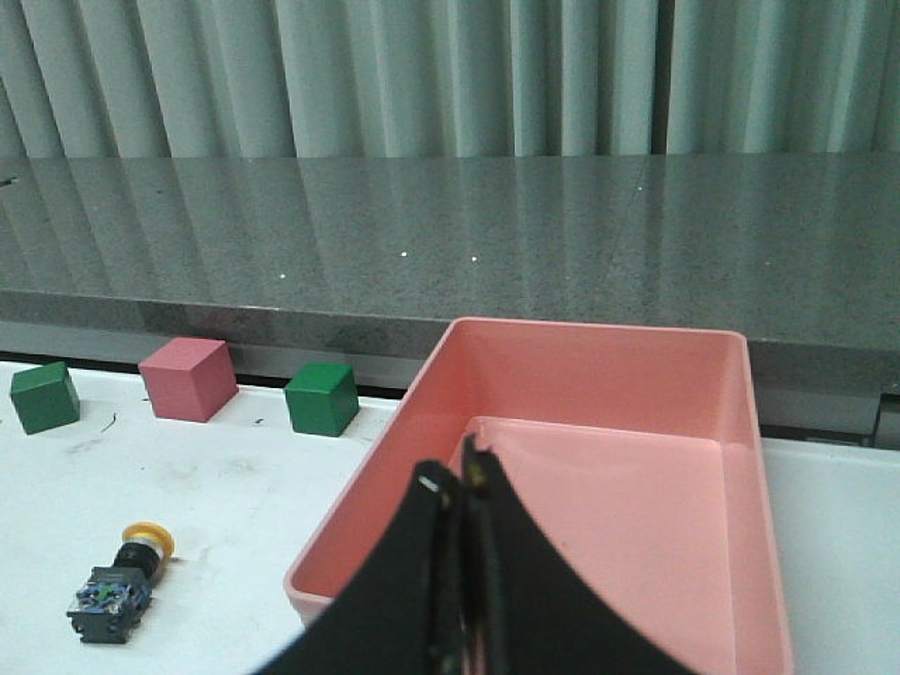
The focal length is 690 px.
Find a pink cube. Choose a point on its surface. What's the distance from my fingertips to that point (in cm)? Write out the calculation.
Where the fingertips would meet: at (463, 511), depth ~ 11.7 cm
Pink cube: at (189, 376), depth ~ 66.2 cm
Ahead = object depth - fingertip depth = 66.2 - 11.7 = 54.5 cm
Right of the fingertips ~ -24.7 cm
Down from the fingertips ~ 2.0 cm
Distance = sqrt(ahead**2 + right**2 + down**2) = sqrt(54.5**2 + (-24.7)**2 + 2.0**2) = 59.9 cm
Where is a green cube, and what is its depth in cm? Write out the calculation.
Pixel: (324, 404)
Opposite edges: (321, 363), (321, 435)
Apparent span = 435 - 363 = 72 px
Real span ~ 6.8 cm
Depth = focal length * real span / apparent span = 690 * 6.8 / 72 = 65.2 cm
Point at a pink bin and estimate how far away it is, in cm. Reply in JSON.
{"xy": [620, 428], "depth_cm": 60.6}
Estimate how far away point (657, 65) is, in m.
1.079
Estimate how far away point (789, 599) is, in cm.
44.2
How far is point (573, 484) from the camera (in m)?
0.550
